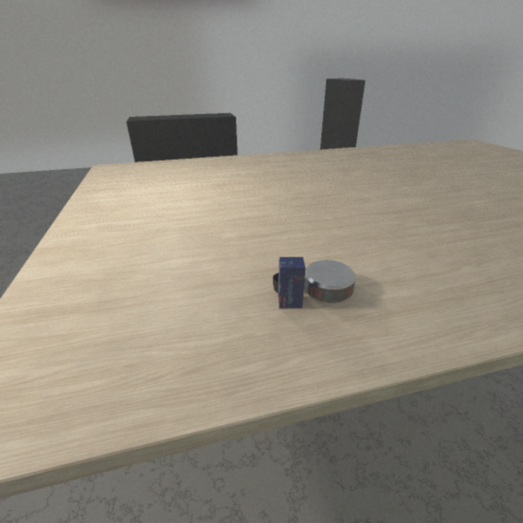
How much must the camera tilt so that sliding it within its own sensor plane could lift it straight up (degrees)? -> About 32 degrees
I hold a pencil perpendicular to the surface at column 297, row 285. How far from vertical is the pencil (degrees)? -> About 90 degrees
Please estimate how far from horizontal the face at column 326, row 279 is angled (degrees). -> About 1 degree
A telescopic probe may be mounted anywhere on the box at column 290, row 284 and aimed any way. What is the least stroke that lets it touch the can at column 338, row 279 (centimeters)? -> About 1cm
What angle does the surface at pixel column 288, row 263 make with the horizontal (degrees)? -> About 2 degrees
